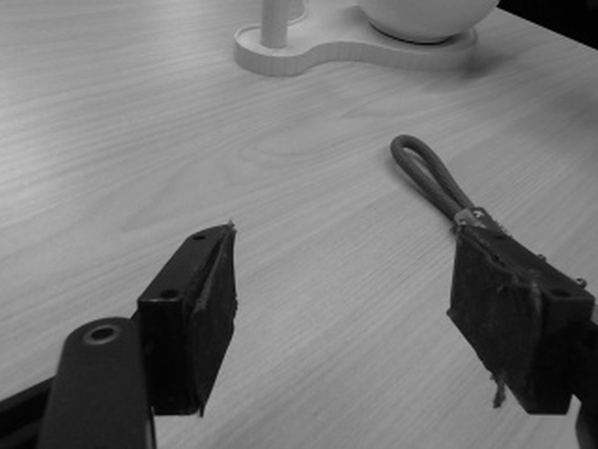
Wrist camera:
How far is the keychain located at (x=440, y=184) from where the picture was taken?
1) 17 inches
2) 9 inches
2)
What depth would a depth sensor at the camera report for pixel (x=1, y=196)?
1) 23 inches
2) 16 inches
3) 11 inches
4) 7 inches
4)
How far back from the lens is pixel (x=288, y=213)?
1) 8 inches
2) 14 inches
1)
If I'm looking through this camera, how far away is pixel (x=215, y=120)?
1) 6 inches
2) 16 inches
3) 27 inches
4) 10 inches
4)
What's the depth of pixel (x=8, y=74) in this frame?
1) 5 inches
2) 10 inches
2)
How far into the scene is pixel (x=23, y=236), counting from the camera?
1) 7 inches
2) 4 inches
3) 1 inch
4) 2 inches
1)
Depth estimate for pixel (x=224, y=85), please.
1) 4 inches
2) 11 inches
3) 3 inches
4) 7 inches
2)
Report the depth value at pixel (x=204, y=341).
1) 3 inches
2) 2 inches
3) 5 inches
1)
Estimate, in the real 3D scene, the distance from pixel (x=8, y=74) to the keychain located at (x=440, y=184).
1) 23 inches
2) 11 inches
2)
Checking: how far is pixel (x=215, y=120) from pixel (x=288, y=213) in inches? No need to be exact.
3 inches
